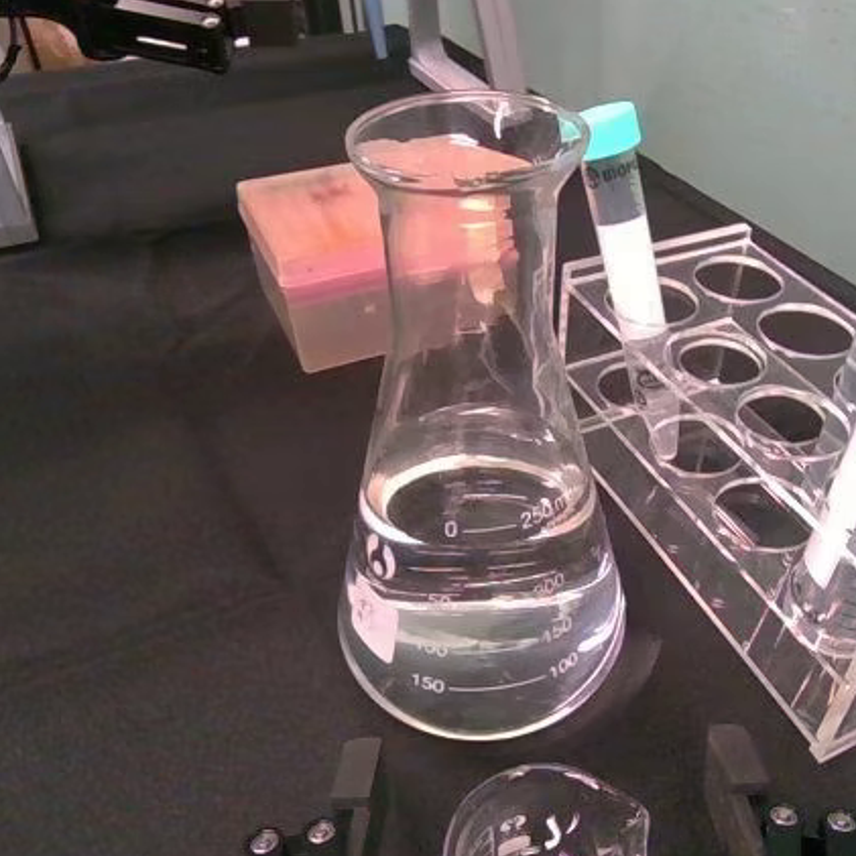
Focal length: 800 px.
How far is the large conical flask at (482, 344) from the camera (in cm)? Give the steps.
Physical size ≈ 15.9 cm
Edge pixels: (482, 90), (482, 741)
Size in the image = 741 − 90 = 651 px
Depth = focal length × physical size / size in the image = 800 × 15.9 / 651 = 19.5 cm
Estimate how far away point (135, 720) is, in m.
0.226
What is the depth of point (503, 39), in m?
0.504
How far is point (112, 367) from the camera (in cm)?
34.9
